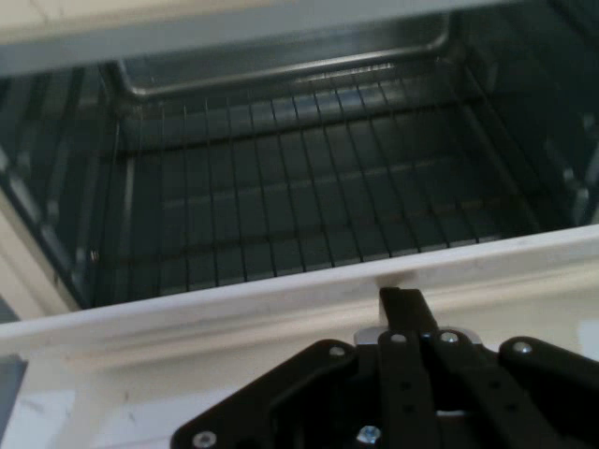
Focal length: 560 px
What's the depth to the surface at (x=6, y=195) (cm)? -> approximately 29.5 centimetres
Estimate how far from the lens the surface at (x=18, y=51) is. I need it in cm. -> approximately 23.5 centimetres
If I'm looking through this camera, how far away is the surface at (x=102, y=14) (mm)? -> approximately 232 millimetres
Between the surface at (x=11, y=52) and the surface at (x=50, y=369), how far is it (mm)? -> approximately 297 millimetres
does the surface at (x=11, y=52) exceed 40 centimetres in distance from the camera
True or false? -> false
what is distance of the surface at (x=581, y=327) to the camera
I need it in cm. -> approximately 43.4 centimetres
